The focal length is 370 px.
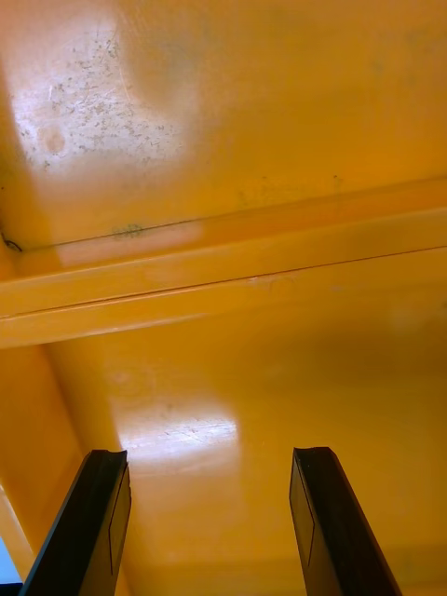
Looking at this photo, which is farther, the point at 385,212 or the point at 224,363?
the point at 224,363

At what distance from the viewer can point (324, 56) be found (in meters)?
0.18

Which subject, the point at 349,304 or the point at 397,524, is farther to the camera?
the point at 397,524

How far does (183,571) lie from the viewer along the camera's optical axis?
0.961ft

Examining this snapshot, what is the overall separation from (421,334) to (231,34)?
197 millimetres

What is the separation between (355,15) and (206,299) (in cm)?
15.4

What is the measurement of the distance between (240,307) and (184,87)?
0.12 meters

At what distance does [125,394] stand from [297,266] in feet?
0.52

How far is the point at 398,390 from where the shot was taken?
0.762 ft

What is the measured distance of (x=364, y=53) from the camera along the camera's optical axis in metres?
0.18

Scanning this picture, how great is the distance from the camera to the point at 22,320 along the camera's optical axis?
158mm

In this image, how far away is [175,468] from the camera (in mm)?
261

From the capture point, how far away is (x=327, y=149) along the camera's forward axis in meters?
0.19

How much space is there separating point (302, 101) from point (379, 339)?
143 millimetres

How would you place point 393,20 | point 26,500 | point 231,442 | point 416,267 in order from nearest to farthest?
1. point 416,267
2. point 393,20
3. point 26,500
4. point 231,442

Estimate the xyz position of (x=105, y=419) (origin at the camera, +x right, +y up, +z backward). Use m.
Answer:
(-0.075, -0.090, -0.252)

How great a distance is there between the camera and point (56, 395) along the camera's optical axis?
244 millimetres

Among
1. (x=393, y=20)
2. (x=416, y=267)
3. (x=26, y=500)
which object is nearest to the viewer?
(x=416, y=267)

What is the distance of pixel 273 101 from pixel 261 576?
1.128 ft

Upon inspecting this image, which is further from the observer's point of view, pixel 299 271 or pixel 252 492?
pixel 252 492

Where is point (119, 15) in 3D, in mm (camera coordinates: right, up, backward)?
(-47, 134, -177)

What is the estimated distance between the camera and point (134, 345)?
23.2 cm

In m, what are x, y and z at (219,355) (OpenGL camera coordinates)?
(0.003, -0.042, -0.231)
